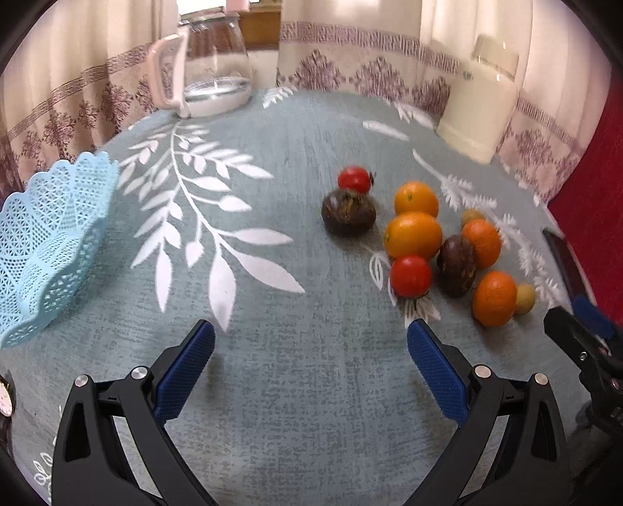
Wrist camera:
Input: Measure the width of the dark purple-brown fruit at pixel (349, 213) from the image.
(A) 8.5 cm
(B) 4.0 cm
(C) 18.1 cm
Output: B
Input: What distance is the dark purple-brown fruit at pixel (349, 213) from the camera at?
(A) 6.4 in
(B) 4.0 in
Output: A
